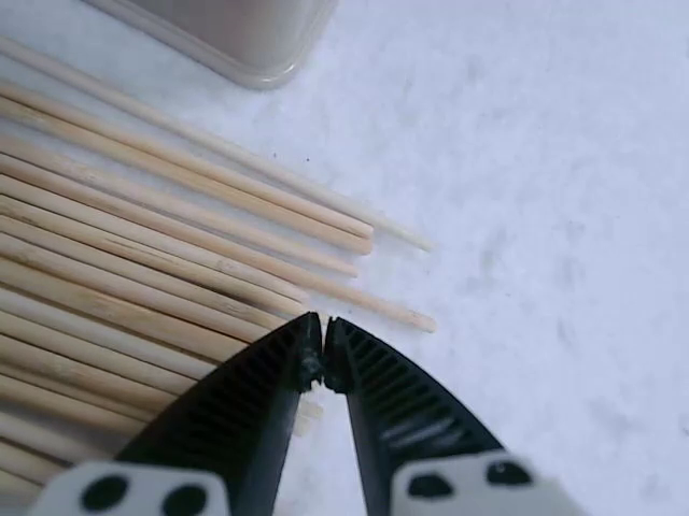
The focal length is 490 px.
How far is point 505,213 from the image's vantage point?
0.675ft

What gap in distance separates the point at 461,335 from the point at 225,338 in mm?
87

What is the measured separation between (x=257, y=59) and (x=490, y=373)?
0.144 metres

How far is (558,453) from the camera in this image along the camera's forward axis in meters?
0.184

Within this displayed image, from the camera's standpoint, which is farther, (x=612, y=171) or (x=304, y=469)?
(x=612, y=171)

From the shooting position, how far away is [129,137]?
170 mm

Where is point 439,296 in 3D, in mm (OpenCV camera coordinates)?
(40, 18, 192)

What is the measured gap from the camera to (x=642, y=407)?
19.9cm

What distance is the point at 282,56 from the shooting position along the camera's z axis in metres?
0.180

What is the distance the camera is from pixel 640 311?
0.211 meters

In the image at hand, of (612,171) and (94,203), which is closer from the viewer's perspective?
(94,203)

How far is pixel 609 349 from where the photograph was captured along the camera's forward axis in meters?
0.202

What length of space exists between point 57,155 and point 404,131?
0.129 metres

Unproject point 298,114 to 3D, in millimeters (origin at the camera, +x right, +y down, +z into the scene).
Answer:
(-15, -53, 190)

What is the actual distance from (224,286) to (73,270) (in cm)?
4.8

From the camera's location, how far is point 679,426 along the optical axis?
20.1 centimetres

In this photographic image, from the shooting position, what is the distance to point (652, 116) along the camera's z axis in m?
0.245

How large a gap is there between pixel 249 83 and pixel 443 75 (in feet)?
0.282

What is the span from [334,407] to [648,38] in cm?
25.3

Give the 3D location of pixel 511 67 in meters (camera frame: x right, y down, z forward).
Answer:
(0.080, -0.085, 0.228)

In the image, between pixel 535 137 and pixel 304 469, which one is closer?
pixel 304 469
